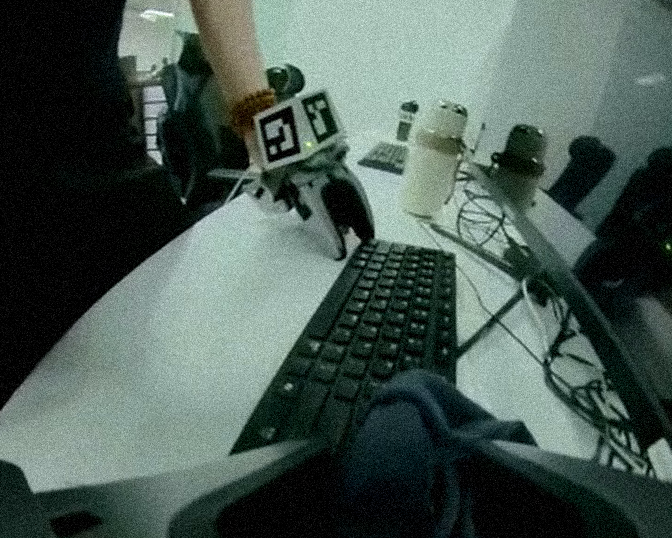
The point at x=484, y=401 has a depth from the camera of 18.9 centimetres.
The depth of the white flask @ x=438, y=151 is 45.2 centimetres.
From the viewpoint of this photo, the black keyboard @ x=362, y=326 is 23.3 centimetres away.
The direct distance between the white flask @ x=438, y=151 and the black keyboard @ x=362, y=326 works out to 36.9 centimetres.
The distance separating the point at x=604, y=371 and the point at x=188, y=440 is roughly 38.6 centimetres.
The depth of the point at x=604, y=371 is 19.9 centimetres.
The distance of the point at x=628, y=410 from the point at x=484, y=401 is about 12.5 centimetres.
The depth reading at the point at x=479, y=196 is 72.6 centimetres.
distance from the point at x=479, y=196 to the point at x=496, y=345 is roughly 61.4 centimetres
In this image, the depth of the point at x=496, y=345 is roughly 24.3 centimetres.
